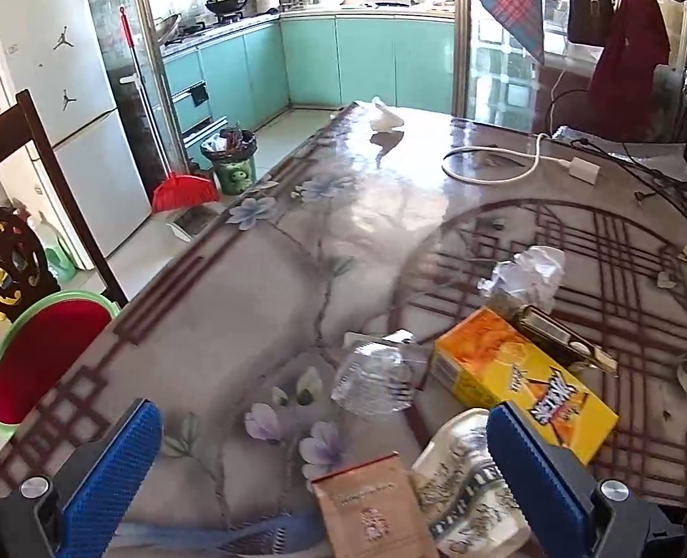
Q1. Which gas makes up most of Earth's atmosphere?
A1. Nitrogen

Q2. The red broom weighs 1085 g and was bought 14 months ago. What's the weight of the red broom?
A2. The red broom weighs 1085 g.

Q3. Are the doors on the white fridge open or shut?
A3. The fridge doors are shut.

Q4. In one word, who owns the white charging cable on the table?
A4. Unknown

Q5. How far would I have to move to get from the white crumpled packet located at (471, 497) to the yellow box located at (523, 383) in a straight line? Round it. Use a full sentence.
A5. distance from the white crumpled packet located at (471, 497) to the yellow box located at (523, 383) is roughly 3 inches

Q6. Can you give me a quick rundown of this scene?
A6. A gripper with blue pads is over a glossy table with a flower and lattice pattern, holding a yellow box, some packets, crumpled clear plastic and a white cable. Behind it is a kitchen with teal cabinets, a white fridge, a red broom and a green bin.

